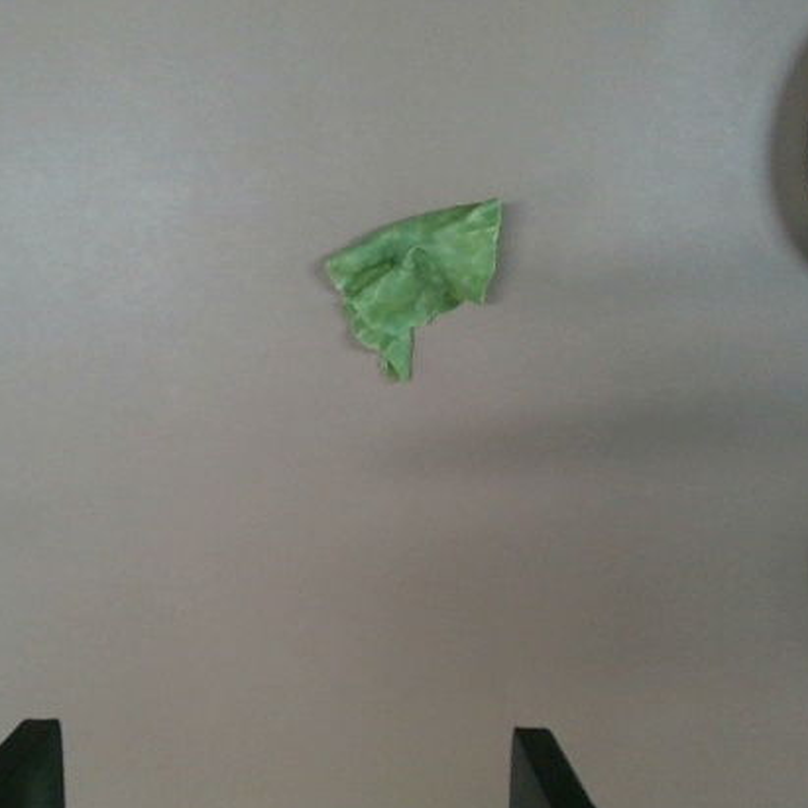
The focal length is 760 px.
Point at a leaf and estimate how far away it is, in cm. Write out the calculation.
Pixel: (415, 270)
Edges: (351, 325), (497, 252)
Size in pixels = √((497 − 351)² + (325 − 252)²) = 163 px
True size ≈ 10.2 cm
Distance = focal length × true size / size in pixels = 760 × 10.2 / 163 = 47.6 cm
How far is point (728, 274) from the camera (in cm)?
50.2
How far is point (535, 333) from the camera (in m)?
0.513
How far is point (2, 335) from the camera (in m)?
0.511
